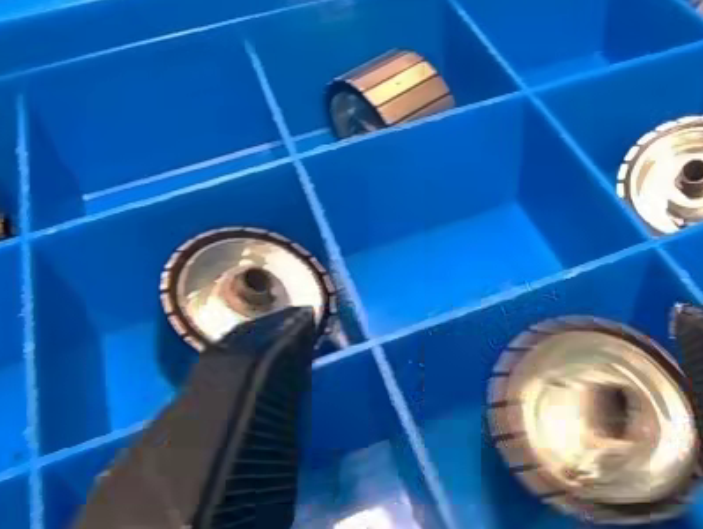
[INFO] point-to-point distance point 661,0–the metal roller at 594,417: 5.1 inches
[INFO] the metal roller at 594,417 observed depth: 4.6 inches
[INFO] d(point 642,501, point 64,230): 4.6 inches
[INFO] range to point 64,230: 5.6 inches
[INFO] estimated 3D distance, point 226,293 to point 30,489: 1.9 inches
[INFO] distance from point 548,387 to point 22,342: 4.4 inches
[INFO] point 661,0 depth: 7.3 inches
[INFO] point 548,387 depth from viewpoint: 4.8 inches
